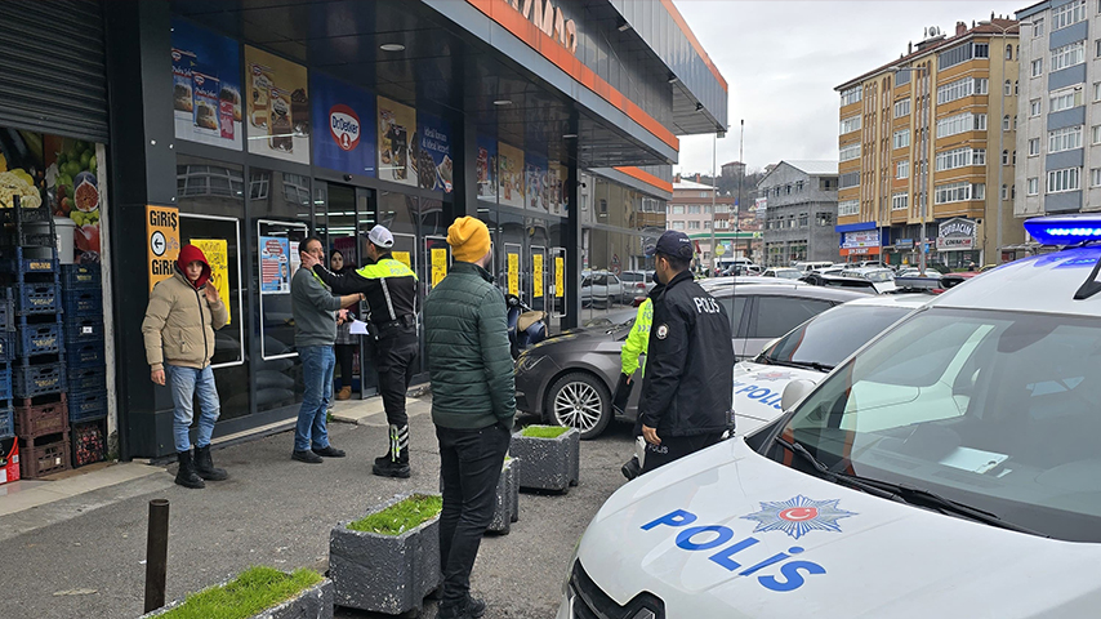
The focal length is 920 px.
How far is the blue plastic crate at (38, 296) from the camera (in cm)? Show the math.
Endpoints: (15, 299), (60, 299)
Actual span ≈ 36.9 cm
Span in pixels = 60 − 15 = 45 px
Distance = focal length × actual span / span in pixels = 920 × 36.9 / 45 = 754.4 cm
